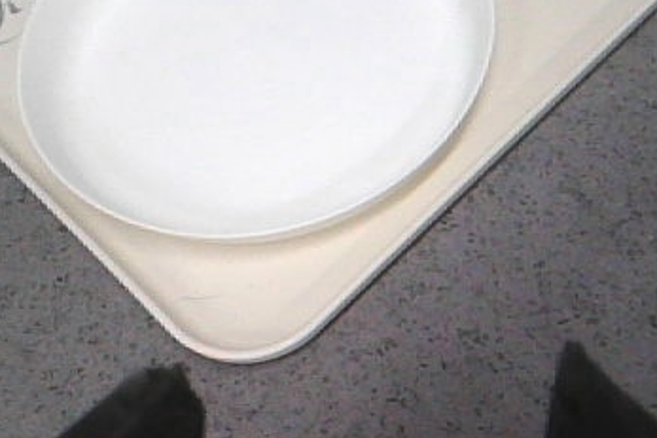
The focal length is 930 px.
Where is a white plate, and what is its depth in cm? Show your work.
Location: (264, 44)
Endpoints: (19, 98), (490, 4)
Apparent size = √((490 - 19)² + (98 - 4)²) = 480 px
Actual size ≈ 18.3 cm
Depth = focal length × actual size / apparent size = 930 × 18.3 / 480 = 35.5 cm
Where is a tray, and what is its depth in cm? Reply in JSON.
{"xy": [239, 302], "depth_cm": 32.0}
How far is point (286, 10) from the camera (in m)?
0.38
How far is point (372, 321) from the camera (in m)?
0.31
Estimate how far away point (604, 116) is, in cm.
34.2
